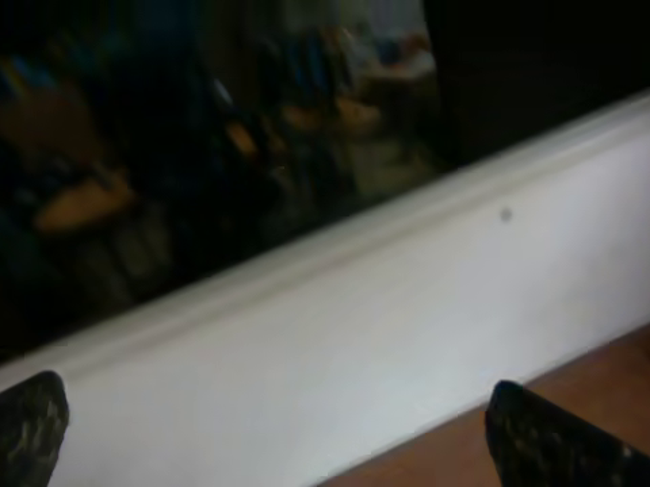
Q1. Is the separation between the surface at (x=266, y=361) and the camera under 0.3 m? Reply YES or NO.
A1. NO

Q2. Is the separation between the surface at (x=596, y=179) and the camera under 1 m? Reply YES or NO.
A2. YES

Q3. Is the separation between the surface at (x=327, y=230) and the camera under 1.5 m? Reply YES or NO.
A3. YES

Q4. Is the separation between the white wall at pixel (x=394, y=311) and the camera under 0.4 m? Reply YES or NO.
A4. NO

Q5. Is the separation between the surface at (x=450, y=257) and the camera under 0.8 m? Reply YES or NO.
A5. YES

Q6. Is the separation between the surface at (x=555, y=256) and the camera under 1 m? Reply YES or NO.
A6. YES

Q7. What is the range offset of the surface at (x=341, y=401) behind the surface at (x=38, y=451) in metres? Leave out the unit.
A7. 0.575

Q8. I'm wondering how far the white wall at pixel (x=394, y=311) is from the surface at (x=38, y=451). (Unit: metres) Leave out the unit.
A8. 0.564

